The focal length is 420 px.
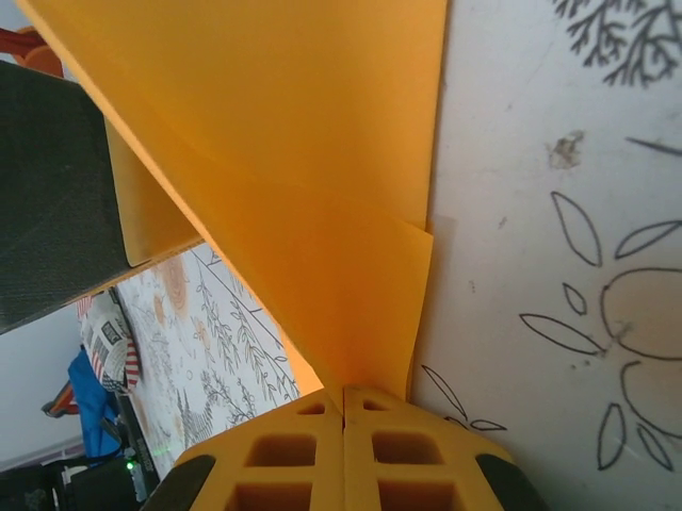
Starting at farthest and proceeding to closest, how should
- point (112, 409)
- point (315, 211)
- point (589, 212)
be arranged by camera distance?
1. point (112, 409)
2. point (315, 211)
3. point (589, 212)

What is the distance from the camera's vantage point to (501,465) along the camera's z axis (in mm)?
61

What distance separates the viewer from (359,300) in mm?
81

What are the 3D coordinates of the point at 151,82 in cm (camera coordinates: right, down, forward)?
(-2.9, -2.6, 6.3)

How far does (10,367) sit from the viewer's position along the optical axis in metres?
0.601

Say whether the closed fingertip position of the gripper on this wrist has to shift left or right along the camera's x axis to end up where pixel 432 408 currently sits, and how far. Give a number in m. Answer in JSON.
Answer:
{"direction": "right", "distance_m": 0.017}

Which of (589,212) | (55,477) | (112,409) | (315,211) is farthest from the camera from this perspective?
(112,409)

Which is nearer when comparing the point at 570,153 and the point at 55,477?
the point at 570,153

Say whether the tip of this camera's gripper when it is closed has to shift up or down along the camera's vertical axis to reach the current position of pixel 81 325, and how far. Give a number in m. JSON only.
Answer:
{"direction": "down", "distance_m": 0.035}

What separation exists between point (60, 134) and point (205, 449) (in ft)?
0.216

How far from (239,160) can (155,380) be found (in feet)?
0.979

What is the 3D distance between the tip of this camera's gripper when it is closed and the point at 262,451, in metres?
0.026

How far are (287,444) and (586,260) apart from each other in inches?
2.18

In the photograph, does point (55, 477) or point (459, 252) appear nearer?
point (459, 252)

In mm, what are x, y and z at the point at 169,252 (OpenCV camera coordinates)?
(-38, 0, 92)

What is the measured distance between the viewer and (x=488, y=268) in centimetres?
6.5

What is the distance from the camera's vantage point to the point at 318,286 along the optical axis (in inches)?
3.16

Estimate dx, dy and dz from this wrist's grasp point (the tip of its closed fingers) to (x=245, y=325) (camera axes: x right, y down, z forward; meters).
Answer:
(-0.035, -0.009, 0.056)

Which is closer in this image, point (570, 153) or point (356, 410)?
point (570, 153)

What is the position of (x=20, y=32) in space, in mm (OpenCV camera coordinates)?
(-358, -248, 464)

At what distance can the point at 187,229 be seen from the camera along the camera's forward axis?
0.093 meters

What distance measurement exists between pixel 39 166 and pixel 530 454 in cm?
10.3

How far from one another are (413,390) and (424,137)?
0.159 feet

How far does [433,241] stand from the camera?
0.072m

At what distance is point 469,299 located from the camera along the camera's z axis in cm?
6.9

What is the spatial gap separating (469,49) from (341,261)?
0.041 meters

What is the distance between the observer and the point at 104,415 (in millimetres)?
533
